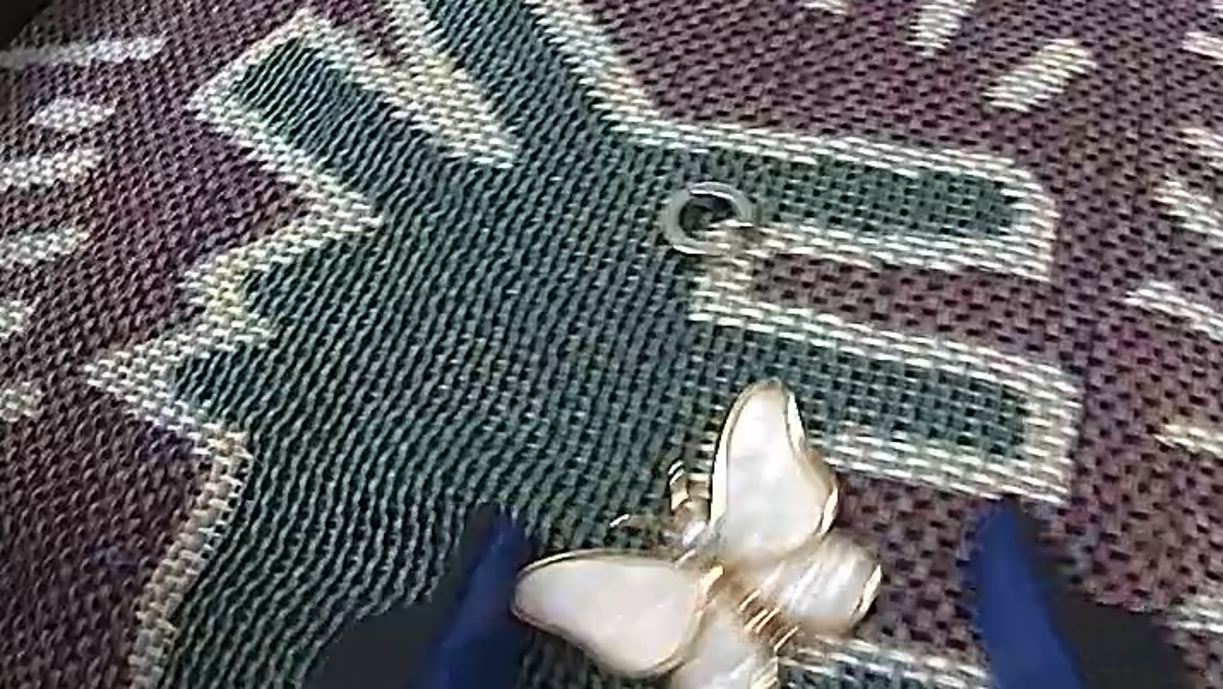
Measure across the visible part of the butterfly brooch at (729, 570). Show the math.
True span ≈ 3.6 cm
Opposite edges: (607, 671), (835, 484)
Apparent span = √((835 − 607)² + (671 − 484)²) = 295 px
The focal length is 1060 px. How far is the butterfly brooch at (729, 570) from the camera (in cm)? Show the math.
Depth = focal length × true span ÷ apparent span = 1060 × 3.6 ÷ 295 = 12.9 cm
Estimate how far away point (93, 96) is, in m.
0.181
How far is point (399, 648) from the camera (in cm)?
9.0
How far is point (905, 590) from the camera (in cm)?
12.3
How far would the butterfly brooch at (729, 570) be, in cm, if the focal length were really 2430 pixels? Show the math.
Depth = focal length × true span ÷ apparent span = 2430 × 3.6 ÷ 295 = 29.7 cm
